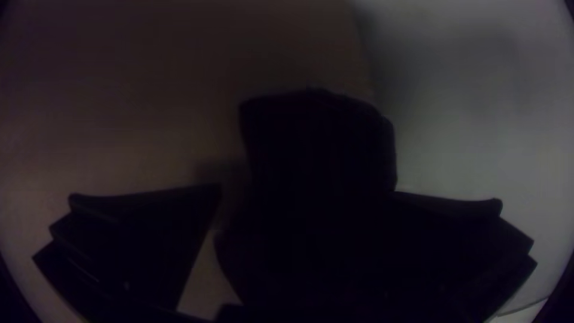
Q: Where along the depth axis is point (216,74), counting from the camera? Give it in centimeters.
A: 15.8 centimeters, roughly.
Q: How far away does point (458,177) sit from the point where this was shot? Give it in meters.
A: Maybe 0.413 meters.
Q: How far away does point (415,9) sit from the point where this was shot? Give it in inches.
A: Roughly 17.2 inches from the viewpoint.
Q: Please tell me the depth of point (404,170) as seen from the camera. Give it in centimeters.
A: It's 52.4 centimeters away.
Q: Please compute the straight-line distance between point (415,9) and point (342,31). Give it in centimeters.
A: My estimate is 31.4 centimeters.
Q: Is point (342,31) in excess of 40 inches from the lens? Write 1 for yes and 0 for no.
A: 0
